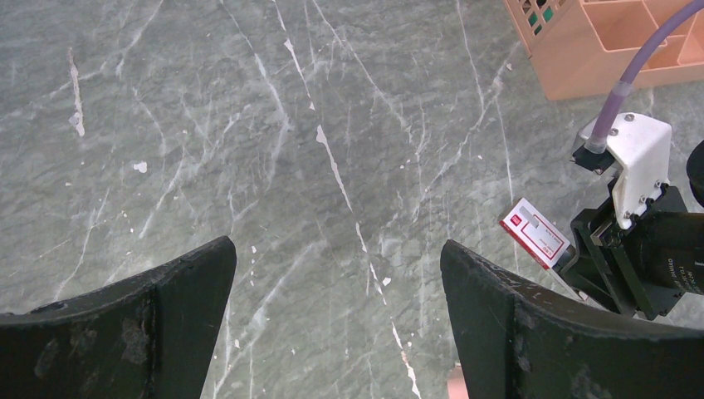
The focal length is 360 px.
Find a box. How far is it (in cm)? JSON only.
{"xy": [535, 233], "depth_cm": 36.9}
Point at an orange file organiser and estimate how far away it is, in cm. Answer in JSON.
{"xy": [598, 50], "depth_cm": 36.5}
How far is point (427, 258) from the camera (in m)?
0.357
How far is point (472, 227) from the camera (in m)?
0.375
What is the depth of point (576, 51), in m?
0.391
